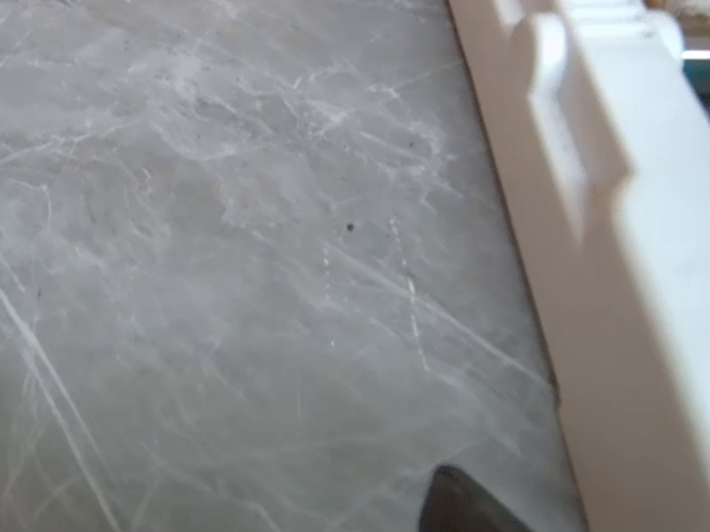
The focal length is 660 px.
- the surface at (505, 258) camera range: 19.9 cm
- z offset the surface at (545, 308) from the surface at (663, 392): 4.2 cm
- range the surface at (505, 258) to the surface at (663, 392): 6.4 cm
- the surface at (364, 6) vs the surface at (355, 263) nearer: The surface at (355, 263)
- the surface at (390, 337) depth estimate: 18.2 cm
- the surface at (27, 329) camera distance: 16.3 cm
